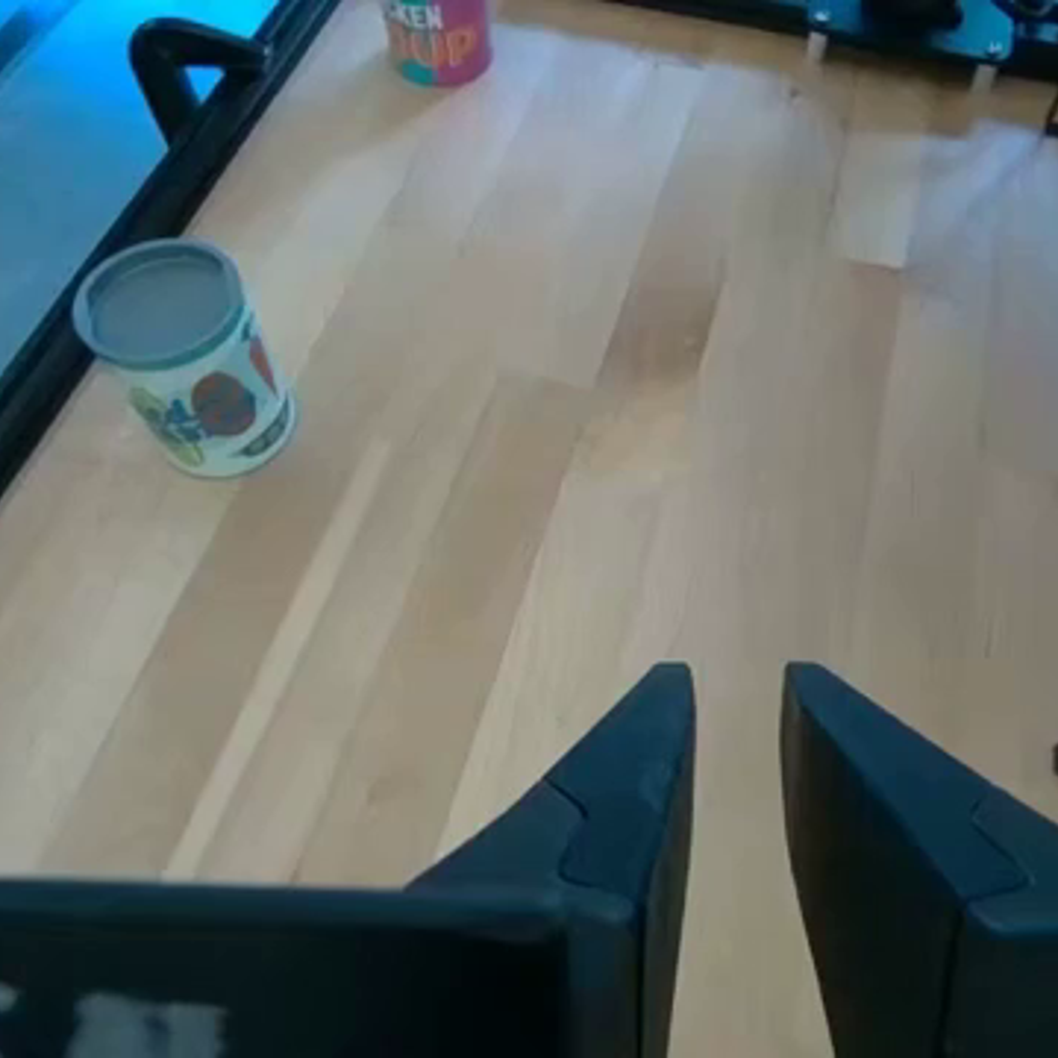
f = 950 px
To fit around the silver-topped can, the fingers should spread 0.062 m.
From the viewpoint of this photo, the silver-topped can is 0.383 m away.
